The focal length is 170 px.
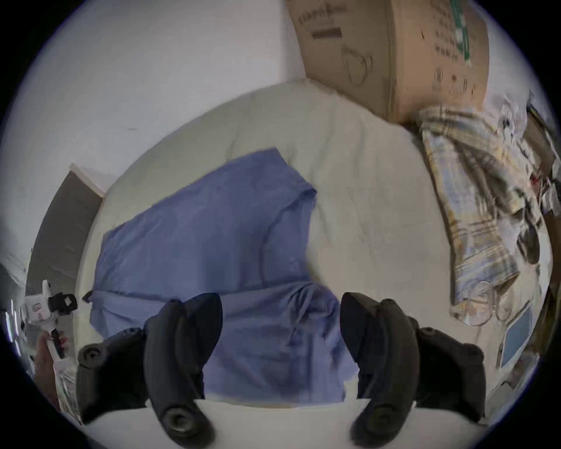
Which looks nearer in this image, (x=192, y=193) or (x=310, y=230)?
(x=310, y=230)

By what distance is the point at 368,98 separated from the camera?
0.986 feet

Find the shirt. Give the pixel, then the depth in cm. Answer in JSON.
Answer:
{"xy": [197, 231], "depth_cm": 24.4}

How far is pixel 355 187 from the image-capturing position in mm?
213

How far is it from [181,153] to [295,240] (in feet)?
1.537

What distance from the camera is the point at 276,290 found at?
0.173 m

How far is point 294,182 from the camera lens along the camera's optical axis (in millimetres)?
239

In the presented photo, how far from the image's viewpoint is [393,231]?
0.564 feet

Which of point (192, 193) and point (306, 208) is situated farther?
point (192, 193)

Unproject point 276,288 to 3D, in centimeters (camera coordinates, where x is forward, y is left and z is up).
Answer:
(17.4, 0.4, -7.0)

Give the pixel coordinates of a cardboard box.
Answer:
[389,51]

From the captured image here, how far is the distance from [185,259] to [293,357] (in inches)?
7.94

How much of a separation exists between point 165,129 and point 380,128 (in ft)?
3.051

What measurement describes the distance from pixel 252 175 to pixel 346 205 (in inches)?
6.20

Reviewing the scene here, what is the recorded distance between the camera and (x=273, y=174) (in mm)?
256

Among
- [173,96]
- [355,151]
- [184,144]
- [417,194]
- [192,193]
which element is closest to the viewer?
[417,194]

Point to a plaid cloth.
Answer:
[473, 197]

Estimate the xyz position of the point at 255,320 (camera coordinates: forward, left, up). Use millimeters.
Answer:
(160, 27, -105)

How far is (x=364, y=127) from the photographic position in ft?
0.910

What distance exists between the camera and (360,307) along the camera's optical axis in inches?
3.00
